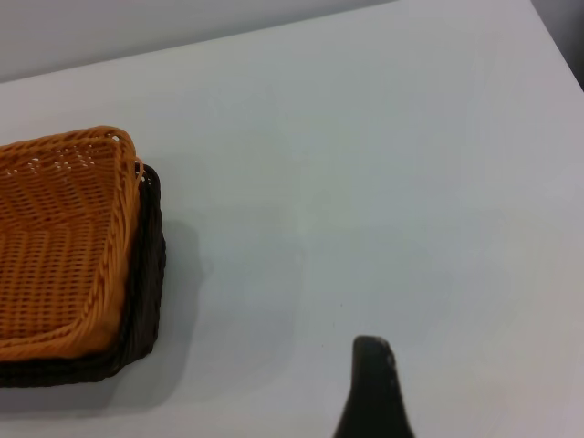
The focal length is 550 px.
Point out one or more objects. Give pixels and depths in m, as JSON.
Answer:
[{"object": "brown basket", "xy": [55, 247], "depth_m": 0.567}, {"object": "black basket", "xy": [146, 273], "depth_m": 0.462}]

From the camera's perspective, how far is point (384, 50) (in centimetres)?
65.7

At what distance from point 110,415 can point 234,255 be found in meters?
0.18

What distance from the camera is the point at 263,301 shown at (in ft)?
1.69

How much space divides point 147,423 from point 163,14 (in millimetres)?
496

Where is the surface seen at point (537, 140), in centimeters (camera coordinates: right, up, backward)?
(25.0, 8.3, -56.0)

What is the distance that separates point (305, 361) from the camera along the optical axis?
1.576ft

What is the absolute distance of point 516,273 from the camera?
0.49 metres

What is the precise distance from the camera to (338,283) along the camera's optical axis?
512mm

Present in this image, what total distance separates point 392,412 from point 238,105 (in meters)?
0.58

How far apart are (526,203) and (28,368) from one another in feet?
1.48

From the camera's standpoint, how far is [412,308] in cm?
48.9

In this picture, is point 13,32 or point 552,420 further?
point 13,32

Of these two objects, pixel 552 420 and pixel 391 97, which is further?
pixel 391 97

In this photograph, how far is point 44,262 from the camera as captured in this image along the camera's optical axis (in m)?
0.56

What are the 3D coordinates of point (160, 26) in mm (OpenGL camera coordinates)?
(-163, 255, -721)

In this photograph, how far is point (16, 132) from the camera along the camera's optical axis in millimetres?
682
